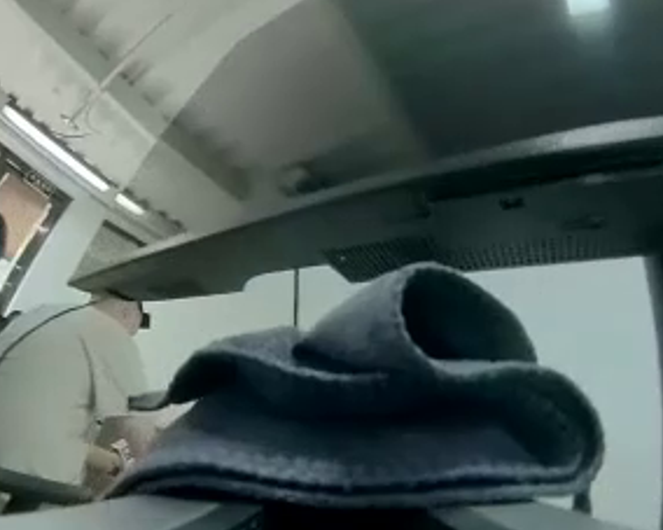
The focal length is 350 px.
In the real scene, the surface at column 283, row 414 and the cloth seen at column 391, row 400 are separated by 29mm, point to point.
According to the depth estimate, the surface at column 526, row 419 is 80mm from the camera.
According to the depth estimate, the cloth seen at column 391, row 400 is 83mm from the camera.
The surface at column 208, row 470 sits 72mm from the camera.
